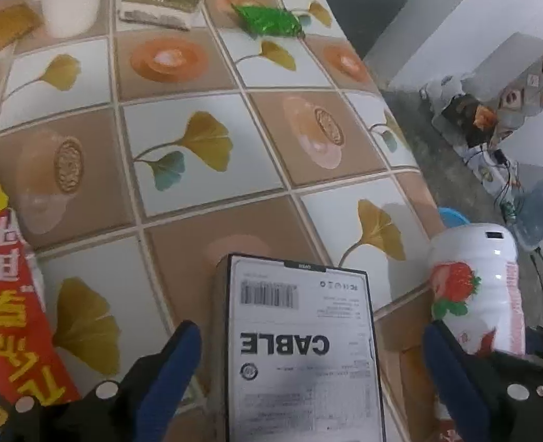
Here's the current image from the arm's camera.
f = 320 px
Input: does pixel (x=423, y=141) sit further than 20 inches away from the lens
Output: yes
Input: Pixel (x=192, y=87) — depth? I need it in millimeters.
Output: 221 millimeters or so.
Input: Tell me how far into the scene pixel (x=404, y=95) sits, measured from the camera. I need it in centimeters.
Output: Estimated at 126.7 centimeters.
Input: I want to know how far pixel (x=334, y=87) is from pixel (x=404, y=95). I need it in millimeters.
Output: Around 1198 millimeters, point to point.
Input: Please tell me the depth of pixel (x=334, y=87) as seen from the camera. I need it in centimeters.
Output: Close to 28.1 centimeters.
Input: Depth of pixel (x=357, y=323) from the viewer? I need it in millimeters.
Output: The depth is 150 millimeters.
